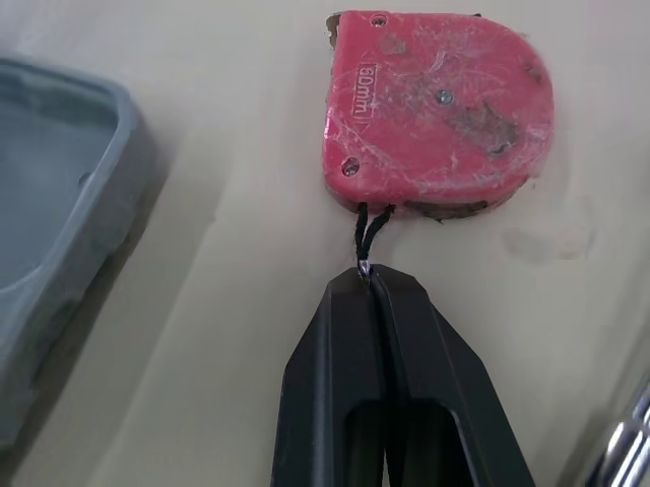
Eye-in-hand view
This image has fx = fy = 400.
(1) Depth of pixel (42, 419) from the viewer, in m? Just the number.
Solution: 0.094
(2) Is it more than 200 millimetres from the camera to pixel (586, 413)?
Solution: no
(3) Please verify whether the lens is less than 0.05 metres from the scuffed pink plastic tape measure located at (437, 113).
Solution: no
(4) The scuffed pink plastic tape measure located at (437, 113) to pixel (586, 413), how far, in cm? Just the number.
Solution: 7.9
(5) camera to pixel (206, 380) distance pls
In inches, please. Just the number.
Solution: 3.8
